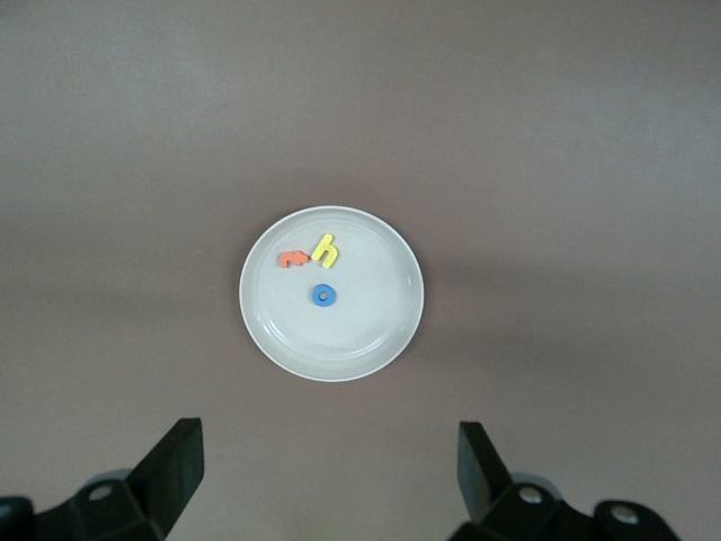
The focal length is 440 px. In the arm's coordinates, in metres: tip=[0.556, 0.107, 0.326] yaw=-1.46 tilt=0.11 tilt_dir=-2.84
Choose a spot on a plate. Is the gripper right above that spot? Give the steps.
Plate: at (331, 287)
Where the gripper would land: (344, 260)
Error right in the image ≈ -0.015 m
Error up in the image ≈ -0.032 m
Image right, in the arm's axes = (cos(yaw), sin(yaw)) = (cos(-1.46), sin(-1.46)) = (0.111, -0.994)
Image up, in the arm's axes = (-sin(yaw), cos(yaw)) = (0.994, 0.111)
Move = error right × image right + error up × image up = -0.015 × (0.111, -0.994) + (-0.032) × (0.994, 0.111) = (-0.033, 0.011) m
New position = tip + move = (0.556, 0.107) + (-0.033, 0.011) = (0.523, 0.118) m
Length of the move = √((-0.033)² + 0.011²) = 0.035 m
Lined up (within 0.02 m)? 0.035 ≥ 0.02, so no
